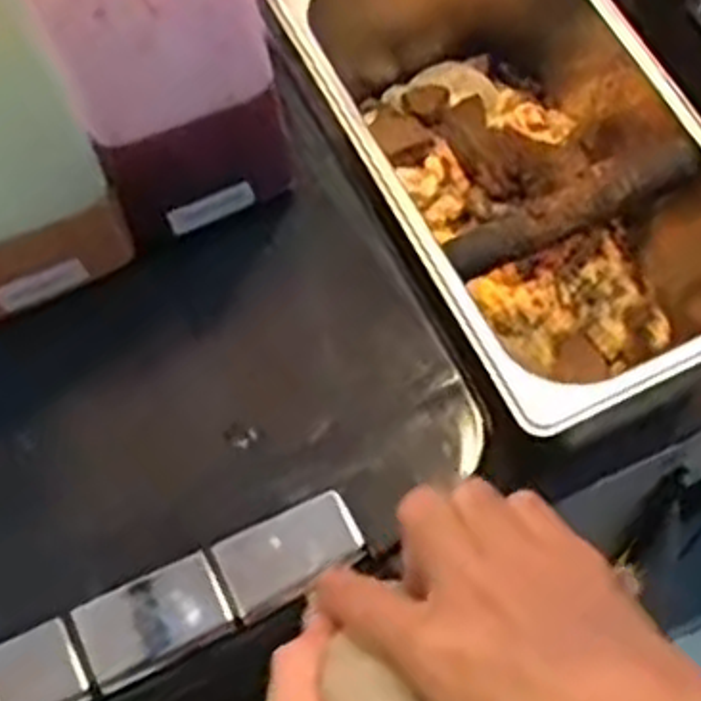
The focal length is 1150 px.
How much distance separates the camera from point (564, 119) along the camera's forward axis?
710mm

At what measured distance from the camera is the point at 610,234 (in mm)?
701

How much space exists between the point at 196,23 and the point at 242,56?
0.097 feet

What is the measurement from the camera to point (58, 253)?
0.507 meters

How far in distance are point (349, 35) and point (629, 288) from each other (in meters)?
0.252

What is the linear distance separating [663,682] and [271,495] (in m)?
0.188

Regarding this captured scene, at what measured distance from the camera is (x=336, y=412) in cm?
49.3

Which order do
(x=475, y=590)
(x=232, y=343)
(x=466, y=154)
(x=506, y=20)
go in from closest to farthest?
(x=475, y=590) → (x=232, y=343) → (x=466, y=154) → (x=506, y=20)

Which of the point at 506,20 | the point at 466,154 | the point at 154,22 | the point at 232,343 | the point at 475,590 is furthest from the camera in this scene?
the point at 506,20

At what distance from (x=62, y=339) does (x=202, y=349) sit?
0.059 m

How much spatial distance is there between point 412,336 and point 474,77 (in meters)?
0.273

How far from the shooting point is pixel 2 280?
0.503m

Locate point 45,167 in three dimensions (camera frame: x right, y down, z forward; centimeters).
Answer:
(-11.8, -7.1, 46.5)

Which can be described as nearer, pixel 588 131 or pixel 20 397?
pixel 20 397

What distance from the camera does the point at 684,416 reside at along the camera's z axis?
688 millimetres

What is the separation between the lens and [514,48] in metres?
0.773

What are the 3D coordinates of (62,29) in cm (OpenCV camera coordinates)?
(-9.8, -11.0, 41.0)

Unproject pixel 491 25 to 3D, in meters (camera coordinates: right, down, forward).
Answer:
(0.094, -0.216, 0.766)

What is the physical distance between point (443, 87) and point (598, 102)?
9.8 cm

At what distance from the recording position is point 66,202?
47.3cm

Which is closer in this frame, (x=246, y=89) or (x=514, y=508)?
(x=514, y=508)

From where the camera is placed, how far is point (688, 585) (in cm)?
160.9

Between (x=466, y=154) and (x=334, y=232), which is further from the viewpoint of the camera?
(x=466, y=154)
